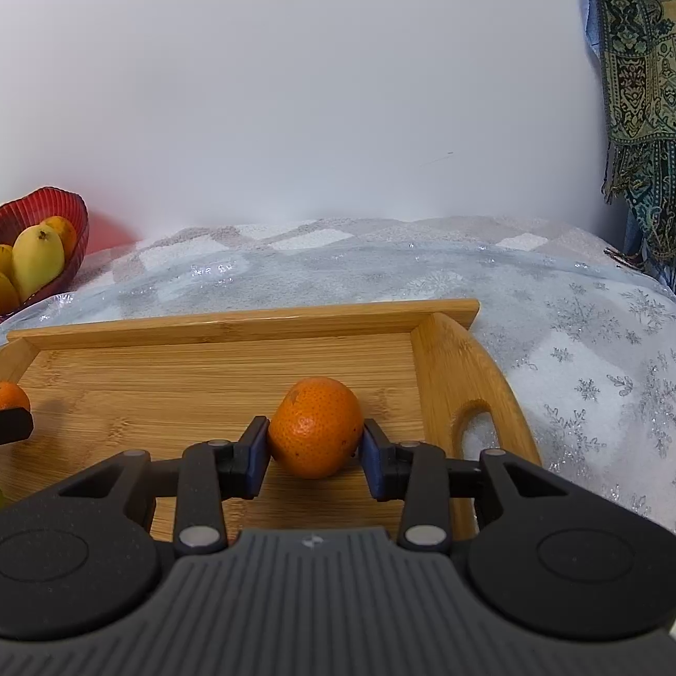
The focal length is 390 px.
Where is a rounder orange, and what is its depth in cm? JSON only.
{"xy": [314, 432], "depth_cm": 12.3}
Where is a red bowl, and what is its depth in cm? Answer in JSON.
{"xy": [11, 219], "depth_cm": 43.0}
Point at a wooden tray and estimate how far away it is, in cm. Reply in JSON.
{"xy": [161, 386], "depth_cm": 22.3}
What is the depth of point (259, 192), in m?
0.49
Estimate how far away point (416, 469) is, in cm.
8.5
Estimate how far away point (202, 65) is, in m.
0.39
